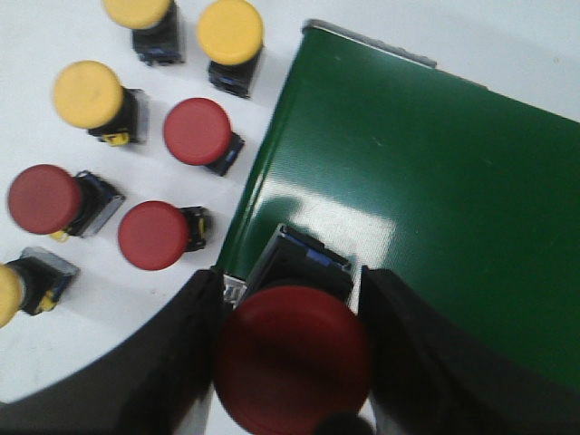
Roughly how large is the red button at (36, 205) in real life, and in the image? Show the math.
Physical span ≈ 3.7 cm
Edge pixels: (18, 224), (68, 174)
Span in the image = √((68 - 18)² + (224 - 174)²) = 71 px
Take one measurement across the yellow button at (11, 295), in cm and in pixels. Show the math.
Physical span ≈ 2.7 cm
Edge pixels: (11, 268), (11, 318)
Span in the image = 318 - 268 = 50 px
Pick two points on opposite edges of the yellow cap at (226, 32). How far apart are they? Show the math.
Physical span ≈ 3.6 cm
Edge pixels: (197, 32), (262, 32)
Span in the image = 262 - 197 = 65 px
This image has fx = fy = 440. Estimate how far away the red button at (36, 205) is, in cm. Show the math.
Depth = focal length · physical span / span in the image = 440 · 3.7 / 71 = 22.9 cm
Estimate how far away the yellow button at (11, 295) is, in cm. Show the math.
Depth = focal length · physical span / span in the image = 440 · 2.7 / 50 = 23.8 cm
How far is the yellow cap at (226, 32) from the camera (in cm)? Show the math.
Depth = focal length · physical span / span in the image = 440 · 3.6 / 65 = 24.4 cm
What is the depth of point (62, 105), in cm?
24.7
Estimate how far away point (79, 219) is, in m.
0.274
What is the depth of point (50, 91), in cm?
31.9
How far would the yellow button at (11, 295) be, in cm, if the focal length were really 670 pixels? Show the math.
Depth = focal length · physical span / span in the image = 670 · 2.7 / 50 = 36.2 cm
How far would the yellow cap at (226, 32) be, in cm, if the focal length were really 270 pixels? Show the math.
Depth = focal length · physical span / span in the image = 270 · 3.6 / 65 = 15.0 cm
